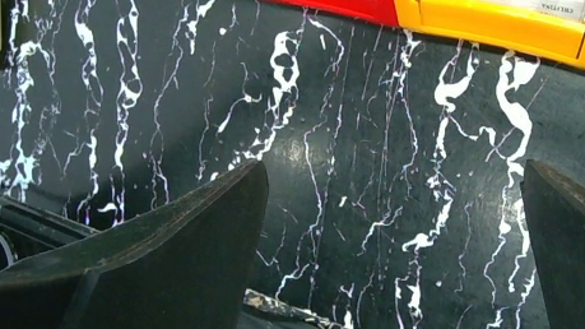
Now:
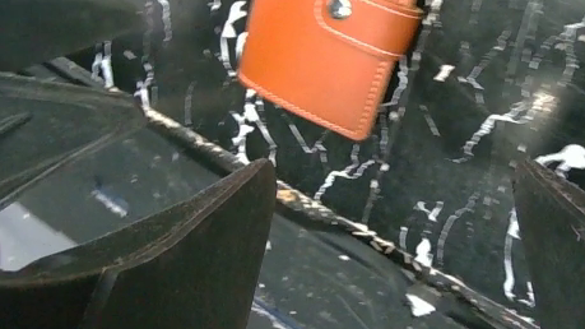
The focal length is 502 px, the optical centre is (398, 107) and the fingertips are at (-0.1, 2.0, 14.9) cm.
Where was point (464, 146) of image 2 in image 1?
[361, 244]
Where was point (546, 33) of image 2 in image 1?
[393, 171]
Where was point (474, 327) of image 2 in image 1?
out of view
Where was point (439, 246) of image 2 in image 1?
[357, 314]
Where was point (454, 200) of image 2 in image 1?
[361, 281]
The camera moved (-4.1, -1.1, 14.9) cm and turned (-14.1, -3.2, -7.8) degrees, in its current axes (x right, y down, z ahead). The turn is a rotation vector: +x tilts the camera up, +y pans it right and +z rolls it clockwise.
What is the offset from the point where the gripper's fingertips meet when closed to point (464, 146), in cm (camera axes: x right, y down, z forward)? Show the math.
In image 1: (361, 244)
Lens distortion: small
Without the rotation = (361, 244) rotated by (14.1, 3.2, 7.8) degrees = (381, 113)
Parallax in x = 381 - 464 = -83 px
Pixels from centre = 381 - 398 = -17 px
Depth = (focal length × move right - pixels from centre × move ahead) / parallax = (502 × (-4.1) - (-17) × 14.9) / (-83) = (-2058.2 - (-253.3)) / (-83) = -1804.9 / (-83) = 21.7 cm
Right of the camera = (x - centre x) × depth / focal length = (464 - 398) × 21.7 / 502 = 2.9 cm
Down from the camera = (y - centre y) × depth / focal length = (146 - 107) × 21.7 / 502 = 1.7 cm
Offset = (right, down, depth) - fingertips = (2.9, 1.7, 21.7) - (-0.1, 2.0, 14.9) = (3.0, -0.3, 6.8) cm
Would closing now pinch that exact spot? no
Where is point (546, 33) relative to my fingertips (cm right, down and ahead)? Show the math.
In image 1: (393, 171)
Lens distortion: small
Without the rotation = (393, 171) rotated by (14.1, 3.2, 7.8) degrees = (421, 48)
Parallax in x = 421 - 546 = -125 px
Pixels from centre = 421 - 398 = 23 px
Depth = (focal length × move right - pixels from centre × move ahead) / parallax = (502 × (-4.1) - 23 × 14.9) / (-125) = (-2058.2 - 342.7) / (-125) = -2400.9 / (-125) = 19.2 cm
Right of the camera = (x - centre x) × depth / focal length = (546 - 398) × 19.2 / 502 = 5.7 cm
Down from the camera = (y - centre y) × depth / focal length = (33 - 107) × 19.2 / 502 = -2.8 cm
Offset = (right, down, depth) - fingertips = (5.7, -2.8, 19.2) - (-0.1, 2.0, 14.9) = (5.8, -4.8, 4.3) cm
Would closing now pinch that exact spot? no
